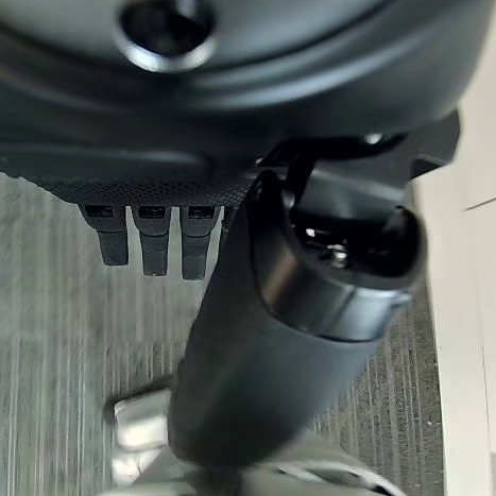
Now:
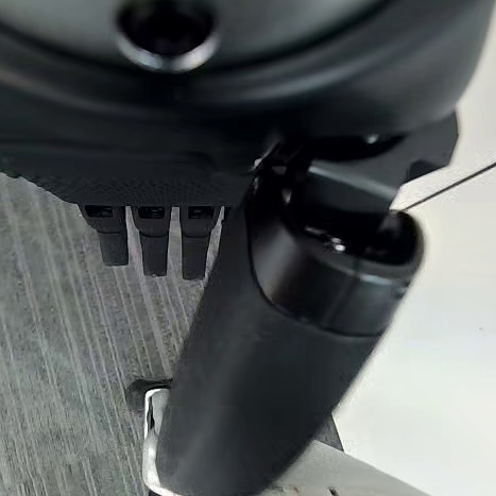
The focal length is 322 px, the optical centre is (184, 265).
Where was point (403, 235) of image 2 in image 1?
on the gripper
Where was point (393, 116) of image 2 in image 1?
on the gripper
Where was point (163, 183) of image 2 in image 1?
on the gripper
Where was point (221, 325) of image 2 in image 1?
on the gripper
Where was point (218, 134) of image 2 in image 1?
on the gripper
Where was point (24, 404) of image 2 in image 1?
[148, 289]
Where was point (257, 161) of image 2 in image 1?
on the gripper
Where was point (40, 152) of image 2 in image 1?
on the gripper
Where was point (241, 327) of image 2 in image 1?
on the gripper
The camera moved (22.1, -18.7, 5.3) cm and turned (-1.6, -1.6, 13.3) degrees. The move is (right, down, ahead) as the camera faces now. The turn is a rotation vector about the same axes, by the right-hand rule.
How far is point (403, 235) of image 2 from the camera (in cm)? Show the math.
Match in image 1: it moves with the camera, so can't triangulate
Depth: about 6.2 cm
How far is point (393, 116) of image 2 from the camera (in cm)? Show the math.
Match in image 1: it moves with the camera, so can't triangulate
Depth: about 5.6 cm
